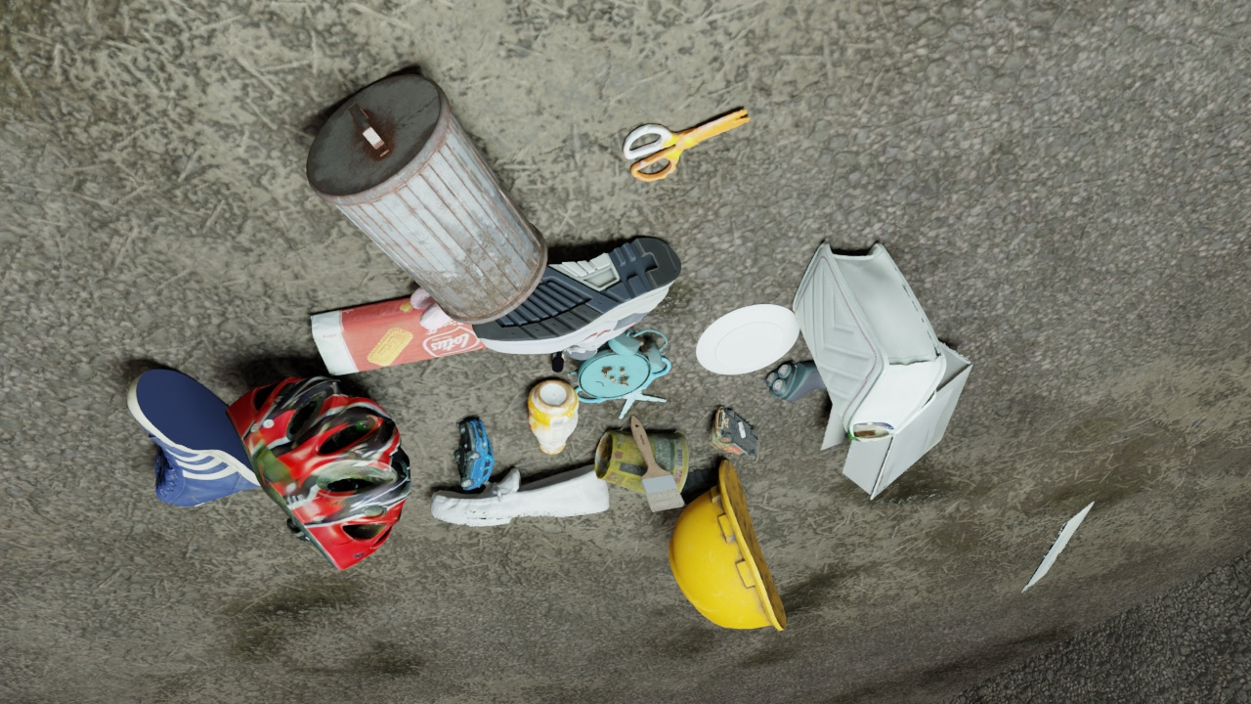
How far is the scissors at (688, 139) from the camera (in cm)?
85.6
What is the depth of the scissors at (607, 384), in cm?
115.5
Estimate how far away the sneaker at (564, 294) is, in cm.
94.4
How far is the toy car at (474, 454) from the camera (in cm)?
116.7
